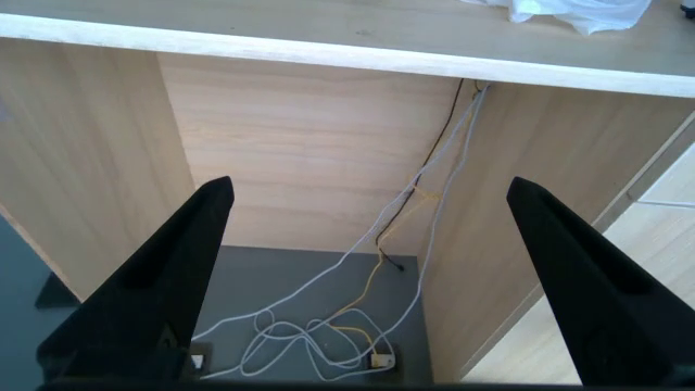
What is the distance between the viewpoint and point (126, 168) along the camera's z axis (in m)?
0.720

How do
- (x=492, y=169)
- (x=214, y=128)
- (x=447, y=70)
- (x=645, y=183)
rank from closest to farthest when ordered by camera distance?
(x=447, y=70), (x=645, y=183), (x=492, y=169), (x=214, y=128)

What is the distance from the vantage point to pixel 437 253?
1.092 m

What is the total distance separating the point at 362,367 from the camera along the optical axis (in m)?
1.066

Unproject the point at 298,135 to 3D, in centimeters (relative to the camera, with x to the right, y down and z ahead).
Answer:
(-13.4, -17.9, 95.2)

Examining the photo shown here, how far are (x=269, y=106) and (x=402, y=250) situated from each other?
68.7cm

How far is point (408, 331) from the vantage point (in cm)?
114.0

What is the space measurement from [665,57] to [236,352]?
1126 mm

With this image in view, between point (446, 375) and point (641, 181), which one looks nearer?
point (641, 181)

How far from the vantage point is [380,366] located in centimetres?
106.9

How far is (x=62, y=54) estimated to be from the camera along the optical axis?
54.1 cm

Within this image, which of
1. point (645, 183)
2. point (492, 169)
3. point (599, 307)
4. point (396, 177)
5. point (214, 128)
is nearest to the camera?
point (599, 307)

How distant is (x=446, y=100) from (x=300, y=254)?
28.33 inches

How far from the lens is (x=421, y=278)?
1215 millimetres

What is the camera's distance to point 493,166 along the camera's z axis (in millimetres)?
776

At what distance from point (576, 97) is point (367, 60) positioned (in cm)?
42.5

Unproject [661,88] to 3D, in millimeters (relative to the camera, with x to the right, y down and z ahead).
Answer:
(254, -94, 295)

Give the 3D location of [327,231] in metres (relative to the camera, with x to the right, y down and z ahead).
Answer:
(-0.074, 0.098, 1.236)

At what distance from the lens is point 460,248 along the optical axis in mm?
917

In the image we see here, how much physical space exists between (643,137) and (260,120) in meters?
0.769

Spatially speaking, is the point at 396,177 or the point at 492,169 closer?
the point at 492,169

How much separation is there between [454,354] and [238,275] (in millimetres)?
721

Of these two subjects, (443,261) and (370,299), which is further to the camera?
(370,299)
